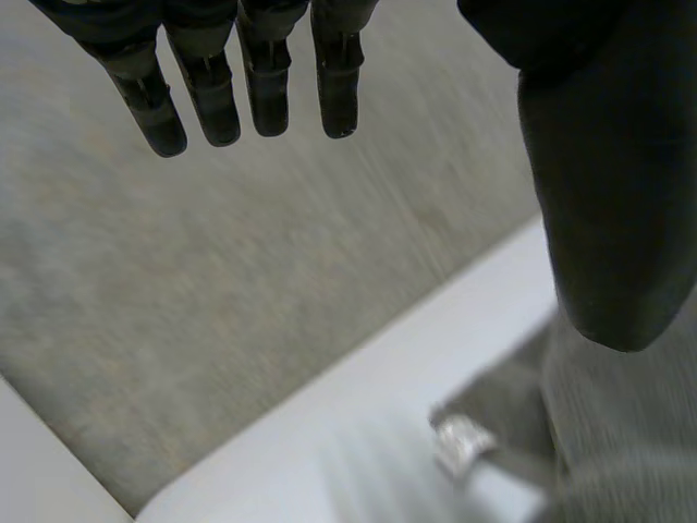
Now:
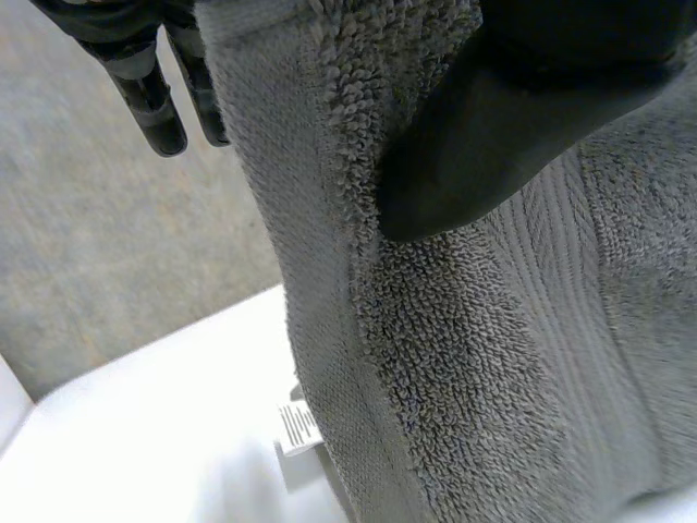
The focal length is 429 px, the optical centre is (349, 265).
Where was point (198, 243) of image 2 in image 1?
[253, 338]
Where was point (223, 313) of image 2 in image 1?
[290, 404]
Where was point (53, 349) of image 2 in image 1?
[141, 463]
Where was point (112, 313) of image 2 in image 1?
[186, 420]
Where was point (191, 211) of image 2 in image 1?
[240, 310]
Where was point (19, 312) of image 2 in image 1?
[105, 435]
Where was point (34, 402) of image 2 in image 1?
[132, 517]
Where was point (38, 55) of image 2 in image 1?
[77, 200]
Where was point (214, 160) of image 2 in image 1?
[252, 255]
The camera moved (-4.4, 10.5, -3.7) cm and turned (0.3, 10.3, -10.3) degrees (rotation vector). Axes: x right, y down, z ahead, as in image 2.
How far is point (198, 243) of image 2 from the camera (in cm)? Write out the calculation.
In image 1: (253, 338)
Lens distortion: small
Corrected for the turn = (253, 338) rotated by (-0.3, -10.3, 10.3) degrees = (155, 318)
Parallax in y = 318 - 243 = 75 px
Pixels from centre = 318 - 265 = 53 px
Depth = (focal length * move down - pixels from centre * move ahead) / parallax = (429 * 10.5 - 53 * (-3.7)) / 75 = (4504.5 - (-196.1)) / 75 = 4700.6 / 75 = 62.7 cm
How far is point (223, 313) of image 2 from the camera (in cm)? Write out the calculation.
In image 1: (290, 404)
Lens distortion: small
Corrected for the turn = (290, 404) rotated by (-0.3, -10.3, 10.3) degrees = (183, 393)
Parallax in y = 393 - 313 = 80 px
Pixels from centre = 393 - 265 = 128 px
Depth = (focal length * move down - pixels from centre * move ahead) / parallax = (429 * 10.5 - 128 * (-3.7)) / 80 = (4504.5 - (-473.6)) / 80 = 4978.1 / 80 = 62.2 cm
